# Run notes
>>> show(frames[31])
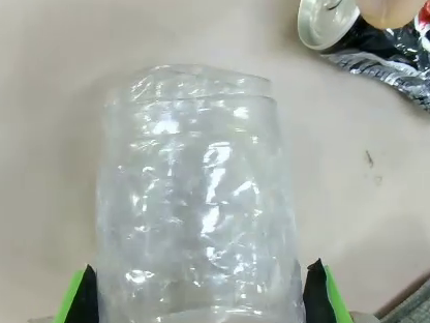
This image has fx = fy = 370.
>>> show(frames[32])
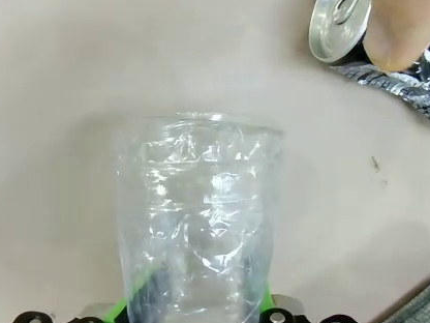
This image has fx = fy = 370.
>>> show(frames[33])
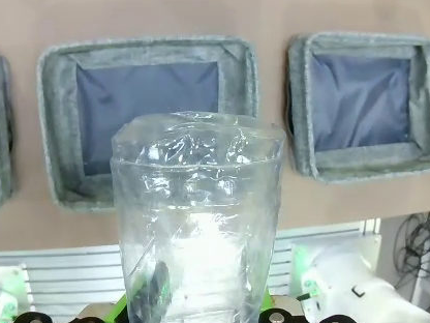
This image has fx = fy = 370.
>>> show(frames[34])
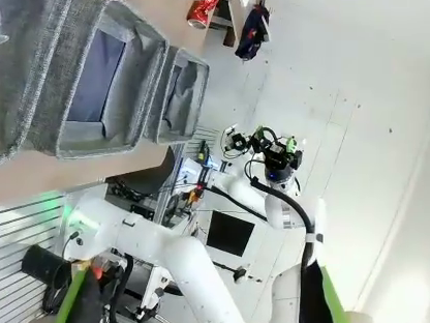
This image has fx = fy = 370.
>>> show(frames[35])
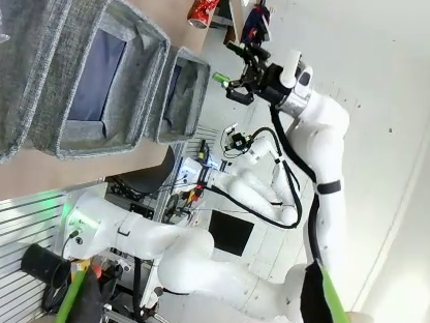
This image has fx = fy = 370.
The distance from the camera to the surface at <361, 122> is 366cm.
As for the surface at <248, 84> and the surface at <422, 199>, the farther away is the surface at <422, 199>.
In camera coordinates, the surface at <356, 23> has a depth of 337cm.
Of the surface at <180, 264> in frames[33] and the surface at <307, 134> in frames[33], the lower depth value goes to the surface at <180, 264> in frames[33].
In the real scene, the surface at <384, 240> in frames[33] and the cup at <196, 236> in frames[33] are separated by 192cm, point to point.
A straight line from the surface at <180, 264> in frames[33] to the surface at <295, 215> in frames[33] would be 56cm long.
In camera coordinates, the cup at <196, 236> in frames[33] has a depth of 10cm.
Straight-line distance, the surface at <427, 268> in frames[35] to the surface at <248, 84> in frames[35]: 260cm.
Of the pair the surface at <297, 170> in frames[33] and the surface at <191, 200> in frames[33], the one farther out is the surface at <297, 170> in frames[33].
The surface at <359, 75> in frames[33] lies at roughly 59cm from the camera.
